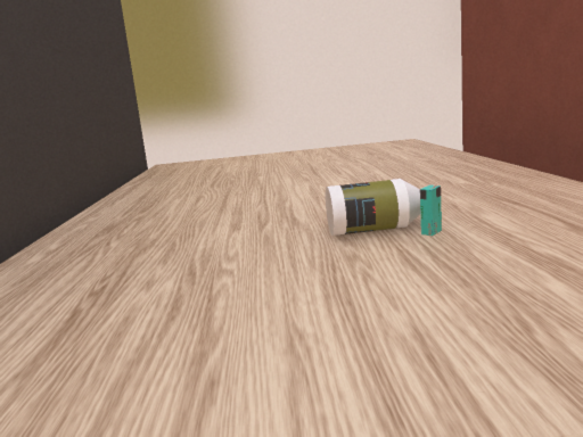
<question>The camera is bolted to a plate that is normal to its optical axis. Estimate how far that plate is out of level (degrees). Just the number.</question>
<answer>76</answer>
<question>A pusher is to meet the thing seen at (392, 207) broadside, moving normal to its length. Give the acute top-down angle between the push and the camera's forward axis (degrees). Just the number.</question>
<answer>5</answer>
